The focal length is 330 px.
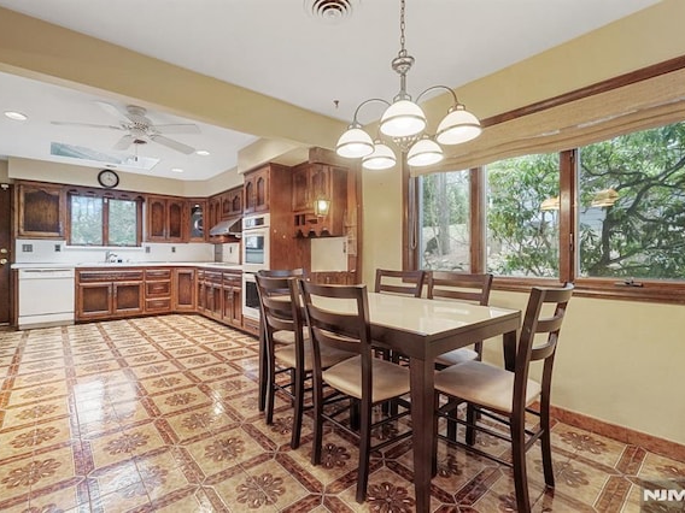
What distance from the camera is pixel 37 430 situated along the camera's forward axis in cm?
198

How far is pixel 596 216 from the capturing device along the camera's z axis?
7.44 ft

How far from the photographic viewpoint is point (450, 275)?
8.04ft

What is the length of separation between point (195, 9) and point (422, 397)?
2.35 m

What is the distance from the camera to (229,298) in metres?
4.60

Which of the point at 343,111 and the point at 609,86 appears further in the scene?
the point at 343,111

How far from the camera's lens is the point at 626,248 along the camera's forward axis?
84.6 inches

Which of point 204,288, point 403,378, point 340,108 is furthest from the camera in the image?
point 204,288

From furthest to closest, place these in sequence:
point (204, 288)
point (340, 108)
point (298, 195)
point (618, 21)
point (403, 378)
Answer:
point (204, 288) → point (298, 195) → point (340, 108) → point (618, 21) → point (403, 378)

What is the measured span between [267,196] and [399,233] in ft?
5.52

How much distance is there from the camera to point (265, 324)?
219cm

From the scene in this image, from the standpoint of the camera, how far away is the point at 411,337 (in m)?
1.36

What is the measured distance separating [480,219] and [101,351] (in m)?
4.09

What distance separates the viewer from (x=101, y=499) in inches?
56.5

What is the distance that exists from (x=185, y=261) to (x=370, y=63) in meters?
5.25

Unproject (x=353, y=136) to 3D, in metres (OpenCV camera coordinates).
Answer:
(0.06, -0.67, 1.88)

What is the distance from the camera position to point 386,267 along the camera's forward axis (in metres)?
3.43

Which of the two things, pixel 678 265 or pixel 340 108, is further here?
pixel 340 108

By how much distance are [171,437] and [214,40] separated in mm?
2501

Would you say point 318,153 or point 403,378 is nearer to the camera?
point 403,378

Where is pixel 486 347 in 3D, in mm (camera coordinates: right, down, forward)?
(1141, 724, 2695)

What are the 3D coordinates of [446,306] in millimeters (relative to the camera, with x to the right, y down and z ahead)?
(617, 298, 2008)

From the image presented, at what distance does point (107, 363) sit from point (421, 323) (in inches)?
127
